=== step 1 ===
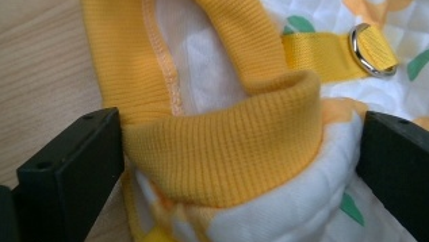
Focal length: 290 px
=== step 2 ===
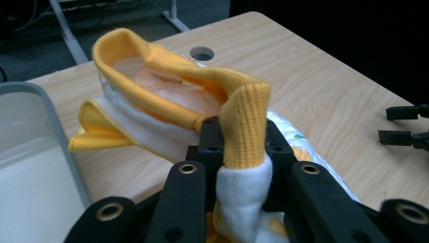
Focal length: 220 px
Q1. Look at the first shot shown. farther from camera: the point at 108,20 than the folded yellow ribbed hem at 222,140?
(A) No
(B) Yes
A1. (B) Yes

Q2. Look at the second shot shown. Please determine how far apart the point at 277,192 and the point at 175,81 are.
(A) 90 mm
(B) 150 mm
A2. (A) 90 mm

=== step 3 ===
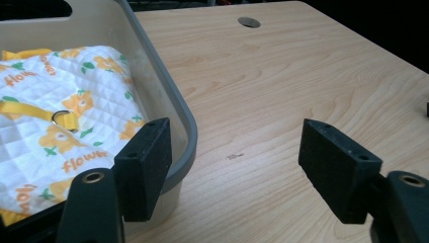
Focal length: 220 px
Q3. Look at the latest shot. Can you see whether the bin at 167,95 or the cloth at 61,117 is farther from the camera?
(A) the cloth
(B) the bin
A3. (A) the cloth

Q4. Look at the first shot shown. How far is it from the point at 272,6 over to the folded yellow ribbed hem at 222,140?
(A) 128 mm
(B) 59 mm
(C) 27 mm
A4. (B) 59 mm

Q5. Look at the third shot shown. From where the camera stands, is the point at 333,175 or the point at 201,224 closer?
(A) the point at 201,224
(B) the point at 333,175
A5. (B) the point at 333,175

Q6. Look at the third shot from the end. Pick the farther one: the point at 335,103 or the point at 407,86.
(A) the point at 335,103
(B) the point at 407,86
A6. (B) the point at 407,86

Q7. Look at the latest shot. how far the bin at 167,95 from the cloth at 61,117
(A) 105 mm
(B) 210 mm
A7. (A) 105 mm

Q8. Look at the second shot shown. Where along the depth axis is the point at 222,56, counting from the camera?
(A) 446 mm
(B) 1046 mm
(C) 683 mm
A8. (A) 446 mm

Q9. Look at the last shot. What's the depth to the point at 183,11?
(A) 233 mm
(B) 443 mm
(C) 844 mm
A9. (B) 443 mm

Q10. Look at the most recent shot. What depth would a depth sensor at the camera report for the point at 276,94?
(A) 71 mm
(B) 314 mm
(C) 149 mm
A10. (B) 314 mm

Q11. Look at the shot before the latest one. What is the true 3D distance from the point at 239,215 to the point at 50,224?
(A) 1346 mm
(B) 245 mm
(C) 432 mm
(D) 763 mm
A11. (B) 245 mm

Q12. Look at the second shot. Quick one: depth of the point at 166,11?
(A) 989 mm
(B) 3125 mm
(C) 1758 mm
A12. (C) 1758 mm

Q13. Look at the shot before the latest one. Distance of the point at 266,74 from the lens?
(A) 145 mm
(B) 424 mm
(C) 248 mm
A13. (B) 424 mm

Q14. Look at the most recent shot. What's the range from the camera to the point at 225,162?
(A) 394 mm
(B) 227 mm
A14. (B) 227 mm

